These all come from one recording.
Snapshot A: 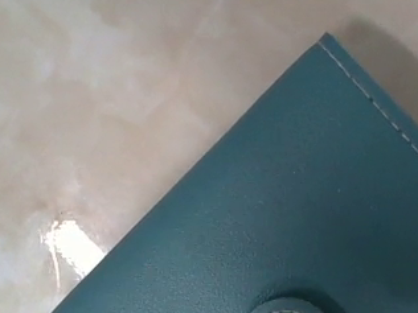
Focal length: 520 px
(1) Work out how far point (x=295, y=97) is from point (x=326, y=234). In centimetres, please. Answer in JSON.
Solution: {"value_cm": 3.1}
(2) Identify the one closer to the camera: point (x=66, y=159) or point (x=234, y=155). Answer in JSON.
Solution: {"value": "point (x=234, y=155)"}
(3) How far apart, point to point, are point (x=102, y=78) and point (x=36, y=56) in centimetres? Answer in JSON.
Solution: {"value_cm": 2.0}
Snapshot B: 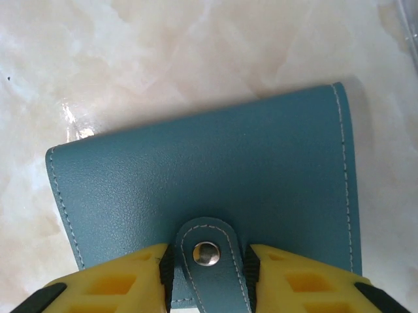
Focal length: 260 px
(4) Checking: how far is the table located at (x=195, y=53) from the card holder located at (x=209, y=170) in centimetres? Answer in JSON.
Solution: {"value_cm": 4.2}
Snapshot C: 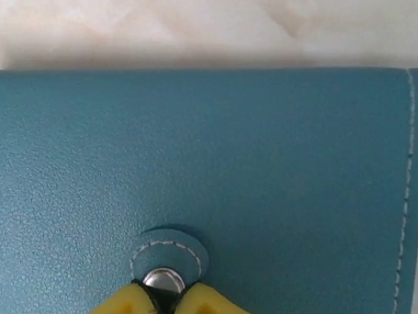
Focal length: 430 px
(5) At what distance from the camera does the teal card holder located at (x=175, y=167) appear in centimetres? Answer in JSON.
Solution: {"value_cm": 9.3}
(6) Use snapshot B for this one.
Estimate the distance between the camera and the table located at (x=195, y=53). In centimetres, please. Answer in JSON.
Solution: {"value_cm": 9.1}
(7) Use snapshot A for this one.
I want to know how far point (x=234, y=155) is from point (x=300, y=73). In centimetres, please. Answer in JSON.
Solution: {"value_cm": 2.3}
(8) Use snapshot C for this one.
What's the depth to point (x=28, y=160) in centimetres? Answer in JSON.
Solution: {"value_cm": 9.4}
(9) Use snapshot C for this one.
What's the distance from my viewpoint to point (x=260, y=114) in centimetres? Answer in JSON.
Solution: {"value_cm": 9.2}
